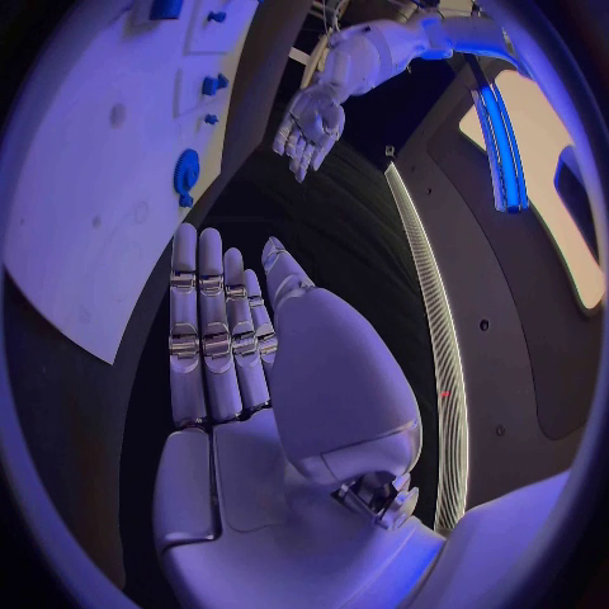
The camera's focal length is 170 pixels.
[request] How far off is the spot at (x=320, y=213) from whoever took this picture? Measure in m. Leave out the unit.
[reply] 1.033
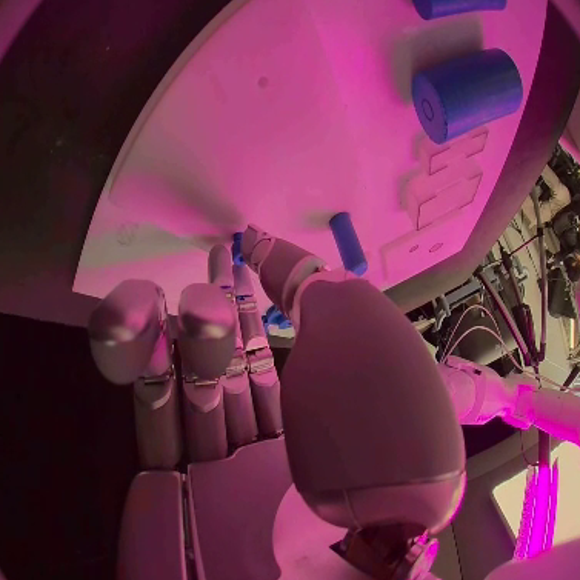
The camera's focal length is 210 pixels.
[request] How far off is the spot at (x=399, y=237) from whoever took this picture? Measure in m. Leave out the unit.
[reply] 0.216
